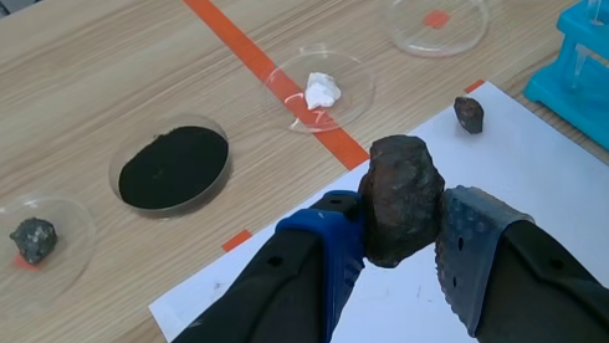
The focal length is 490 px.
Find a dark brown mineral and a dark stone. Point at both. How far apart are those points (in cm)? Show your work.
Dark brown mineral: pixel (467, 107), depth ≈ 34.5 cm
Dark stone: pixel (400, 188), depth ≈ 13.6 cm
Gap in the image plane ≈ 9.5 cm
Depth gap = 34.5 − 13.6 = 20.9 cm
Total distance = √(gap in the image plane² + depth gap²) = √(9.5² + 20.9²) = 23.0 cm
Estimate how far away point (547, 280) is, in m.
0.096
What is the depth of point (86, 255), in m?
0.327
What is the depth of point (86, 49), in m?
0.446
